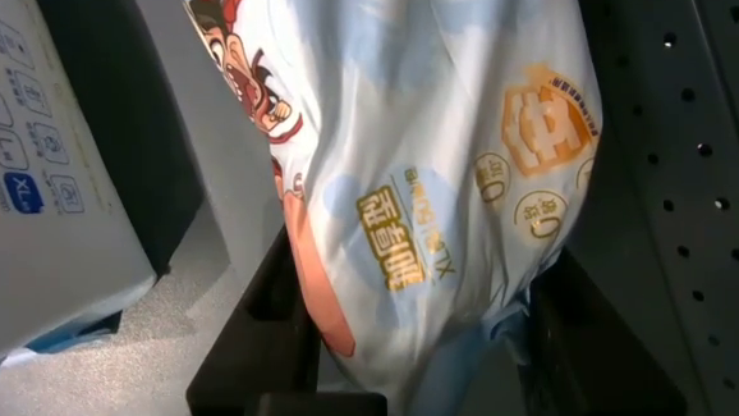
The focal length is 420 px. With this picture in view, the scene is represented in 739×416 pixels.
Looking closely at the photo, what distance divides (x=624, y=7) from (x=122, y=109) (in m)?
0.207

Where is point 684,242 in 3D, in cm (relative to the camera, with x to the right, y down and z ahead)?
(15.0, 1.6, 19.4)

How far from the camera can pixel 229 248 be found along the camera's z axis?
0.164 metres

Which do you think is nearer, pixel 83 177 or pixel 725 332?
pixel 83 177

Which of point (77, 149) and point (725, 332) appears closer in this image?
point (77, 149)

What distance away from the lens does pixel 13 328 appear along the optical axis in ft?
0.285

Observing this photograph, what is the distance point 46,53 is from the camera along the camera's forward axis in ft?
0.429

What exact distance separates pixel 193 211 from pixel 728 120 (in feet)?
0.693

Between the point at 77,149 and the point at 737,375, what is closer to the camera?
the point at 77,149

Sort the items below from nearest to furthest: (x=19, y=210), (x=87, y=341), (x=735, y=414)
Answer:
(x=19, y=210) < (x=87, y=341) < (x=735, y=414)

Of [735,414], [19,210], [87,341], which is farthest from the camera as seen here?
[735,414]

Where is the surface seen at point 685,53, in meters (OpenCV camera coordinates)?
(0.126, -0.062, 0.163)

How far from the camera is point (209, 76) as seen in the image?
161mm

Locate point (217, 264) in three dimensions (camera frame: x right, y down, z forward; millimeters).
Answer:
(-59, 22, 164)

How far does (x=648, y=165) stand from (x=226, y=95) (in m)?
0.191

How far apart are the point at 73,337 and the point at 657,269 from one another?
25.0 centimetres

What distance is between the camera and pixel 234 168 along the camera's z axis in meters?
0.164

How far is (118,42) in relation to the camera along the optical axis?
0.507 ft

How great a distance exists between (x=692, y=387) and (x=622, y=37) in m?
0.180

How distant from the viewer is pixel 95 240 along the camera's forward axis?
0.398ft

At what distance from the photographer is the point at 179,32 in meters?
0.159

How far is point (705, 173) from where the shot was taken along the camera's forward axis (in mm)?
174

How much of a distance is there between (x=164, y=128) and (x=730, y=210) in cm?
23.2
